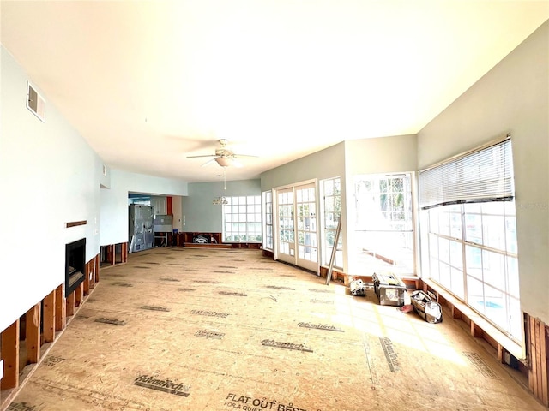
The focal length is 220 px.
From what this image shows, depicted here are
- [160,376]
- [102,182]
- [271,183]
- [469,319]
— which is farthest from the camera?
[271,183]

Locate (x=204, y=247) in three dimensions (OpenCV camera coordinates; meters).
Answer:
(-2.85, 1.73, 9.02)

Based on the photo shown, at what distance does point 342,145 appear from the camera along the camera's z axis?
13.6 feet

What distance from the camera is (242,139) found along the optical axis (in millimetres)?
3793

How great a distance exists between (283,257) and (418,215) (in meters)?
3.56

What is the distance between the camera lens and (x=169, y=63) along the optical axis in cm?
180

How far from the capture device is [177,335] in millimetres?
2578

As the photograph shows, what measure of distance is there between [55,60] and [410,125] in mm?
4150

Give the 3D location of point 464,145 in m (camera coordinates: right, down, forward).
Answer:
(2.17, -0.69, 2.53)

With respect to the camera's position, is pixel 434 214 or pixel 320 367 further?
pixel 434 214

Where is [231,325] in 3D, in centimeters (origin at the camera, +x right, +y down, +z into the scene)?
(-54, 151, 278)

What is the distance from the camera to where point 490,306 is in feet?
7.61

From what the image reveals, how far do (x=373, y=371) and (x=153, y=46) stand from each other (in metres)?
3.19

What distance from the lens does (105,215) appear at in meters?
5.79

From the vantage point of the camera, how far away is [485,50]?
70.4 inches

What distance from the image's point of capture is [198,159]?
5.21 m

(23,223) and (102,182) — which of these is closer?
(23,223)

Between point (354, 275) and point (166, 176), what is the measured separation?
6718 millimetres

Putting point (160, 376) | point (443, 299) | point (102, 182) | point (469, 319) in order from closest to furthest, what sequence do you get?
point (160, 376) < point (469, 319) < point (443, 299) < point (102, 182)

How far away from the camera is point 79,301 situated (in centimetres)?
340

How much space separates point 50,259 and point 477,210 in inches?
182

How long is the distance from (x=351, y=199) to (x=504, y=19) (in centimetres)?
284

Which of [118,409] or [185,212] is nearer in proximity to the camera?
[118,409]
